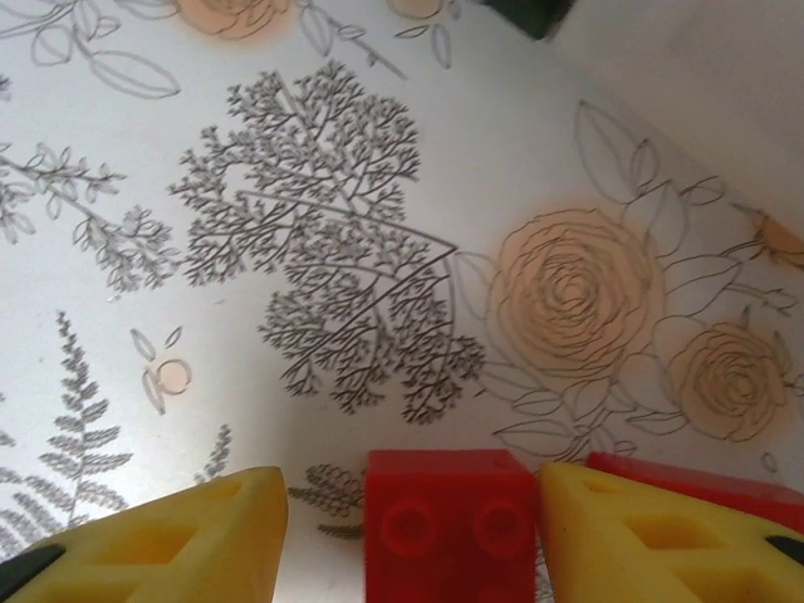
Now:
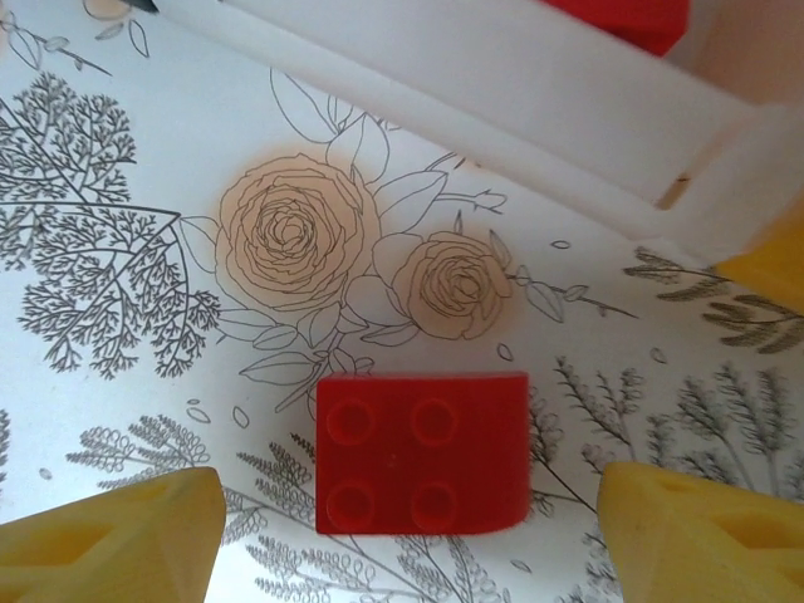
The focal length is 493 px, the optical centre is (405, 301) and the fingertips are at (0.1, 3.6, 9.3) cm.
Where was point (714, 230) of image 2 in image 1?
out of view
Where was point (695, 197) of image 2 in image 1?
out of view
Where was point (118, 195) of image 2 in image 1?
[392, 212]
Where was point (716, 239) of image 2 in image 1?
out of view
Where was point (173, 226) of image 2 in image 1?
[448, 259]
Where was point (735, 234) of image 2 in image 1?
out of view
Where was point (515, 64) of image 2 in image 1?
out of view
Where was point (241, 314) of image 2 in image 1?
[506, 370]
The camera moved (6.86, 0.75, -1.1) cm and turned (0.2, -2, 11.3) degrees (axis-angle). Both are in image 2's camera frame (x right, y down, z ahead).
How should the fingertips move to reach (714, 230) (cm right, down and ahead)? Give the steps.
Match in image 1: out of view, so can't triangulate
Depth by eye ~ 8.5 cm
Right of the camera = (x - centre x) * depth / focal length = (714 - 405) * 8.5 / 493 = 5.3 cm
Down from the camera = (y - centre y) * depth / focal length = (230 - 301) * 8.5 / 493 = -1.2 cm
Offset = (right, down, depth) - fingertips = (5.3, -1.2, 8.5) - (0.1, 3.6, 9.3) = (5.2, -4.8, -0.8) cm
Between the fingers? no
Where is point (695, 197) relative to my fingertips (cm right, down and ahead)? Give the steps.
Match in image 1: out of view, so can't triangulate
Depth by eye ~ 8.3 cm
Right of the camera = (x - centre x) * depth / focal length = (695 - 405) * 8.3 / 493 = 4.9 cm
Down from the camera = (y - centre y) * depth / focal length = (197 - 301) * 8.3 / 493 = -1.8 cm
Offset = (right, down, depth) - fingertips = (4.9, -1.8, 8.3) - (0.1, 3.6, 9.3) = (4.8, -5.4, -1.0) cm
Between the fingers? no
